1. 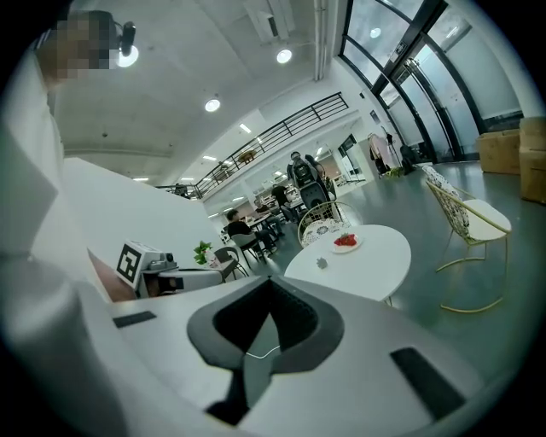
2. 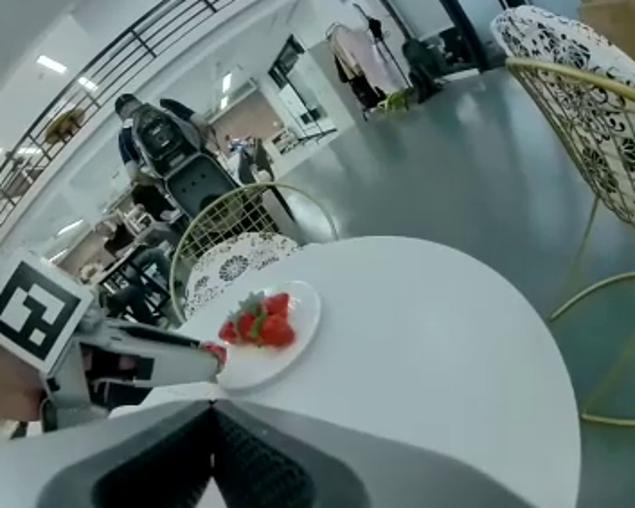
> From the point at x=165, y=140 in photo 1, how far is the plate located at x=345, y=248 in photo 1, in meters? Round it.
6.8
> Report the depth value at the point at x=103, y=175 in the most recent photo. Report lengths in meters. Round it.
3.6
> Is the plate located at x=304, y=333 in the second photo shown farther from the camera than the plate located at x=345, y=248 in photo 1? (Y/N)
N.
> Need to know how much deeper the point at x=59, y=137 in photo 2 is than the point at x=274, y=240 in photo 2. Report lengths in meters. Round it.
2.3
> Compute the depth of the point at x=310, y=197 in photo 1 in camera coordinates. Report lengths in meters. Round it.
1.7
